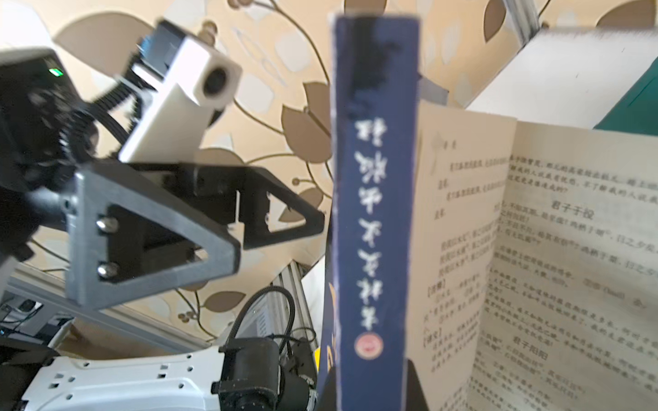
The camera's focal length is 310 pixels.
Work out how far pixel (628, 253) is from the camera's viewpoint.
[a] 13 centimeters [b] 7 centimeters
[a]
Tell me how much more distant pixel (62, 34) is than pixel (3, 398).
[a] 6 centimeters [b] 14 centimeters [c] 22 centimeters [d] 9 centimeters
[b]
How much extra distance from the camera does pixel (319, 127) have compared with pixel (577, 79)?
[a] 19 centimeters [b] 11 centimeters [c] 34 centimeters
[a]
Estimate depth: pixel (33, 288).
[a] 195 centimeters [b] 110 centimeters [c] 62 centimeters
[c]
I'd like to know the distance between pixel (577, 79) and pixel (3, 398).
[a] 42 centimeters [b] 10 centimeters [c] 83 centimeters [d] 21 centimeters
[c]
Find the depth of pixel (502, 87).
[a] 126 centimeters [b] 57 centimeters [c] 601 centimeters [d] 275 centimeters
[b]
